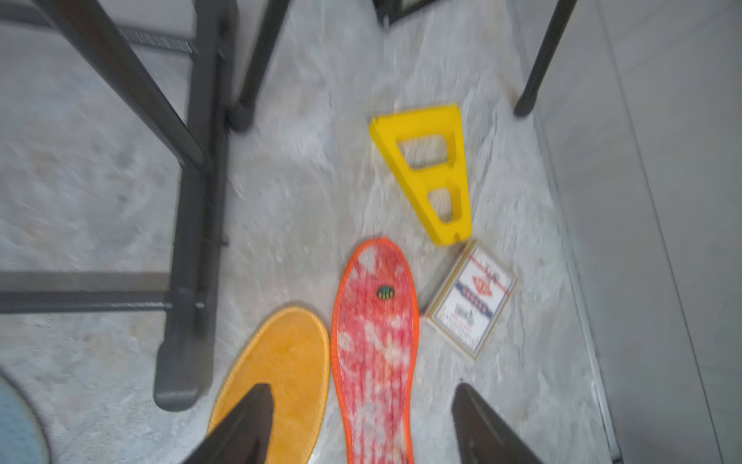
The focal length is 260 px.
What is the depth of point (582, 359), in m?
0.29
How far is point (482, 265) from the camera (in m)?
0.24
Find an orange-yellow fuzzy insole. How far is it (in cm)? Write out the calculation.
Pixel: (284, 358)
Opposite edges: (235, 362), (325, 405)
Size in pixels = √((325 − 235)² + (405 − 362)²) = 100 px
True size ≈ 7.7 cm
Distance = focal length × true size ÷ size in pixels = 260 × 7.7 ÷ 100 = 20.0 cm
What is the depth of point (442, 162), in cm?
27.2
